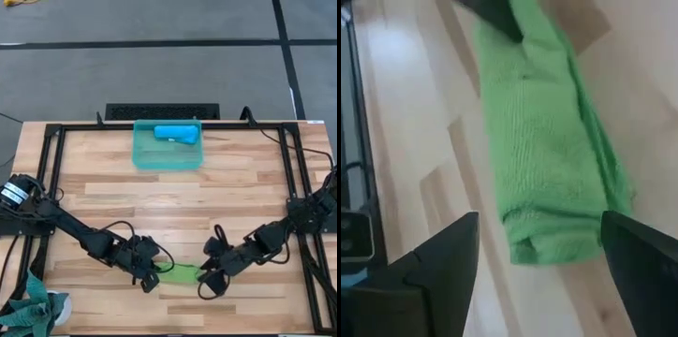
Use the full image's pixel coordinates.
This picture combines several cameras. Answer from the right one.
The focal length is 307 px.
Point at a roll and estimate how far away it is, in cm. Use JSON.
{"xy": [543, 159], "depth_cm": 14.4}
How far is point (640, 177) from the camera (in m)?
0.15
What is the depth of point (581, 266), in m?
0.16
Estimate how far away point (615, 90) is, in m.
0.17
